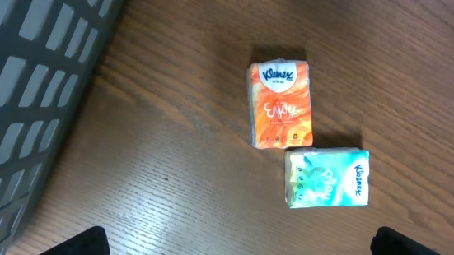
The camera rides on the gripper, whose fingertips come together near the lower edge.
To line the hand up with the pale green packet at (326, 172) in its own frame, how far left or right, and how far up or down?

right: 3.1 in / down: 2.0 in

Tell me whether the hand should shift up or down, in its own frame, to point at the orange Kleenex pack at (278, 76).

up

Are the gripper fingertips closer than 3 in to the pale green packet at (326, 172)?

no

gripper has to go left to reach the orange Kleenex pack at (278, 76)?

no

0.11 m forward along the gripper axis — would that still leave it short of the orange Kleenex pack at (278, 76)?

yes

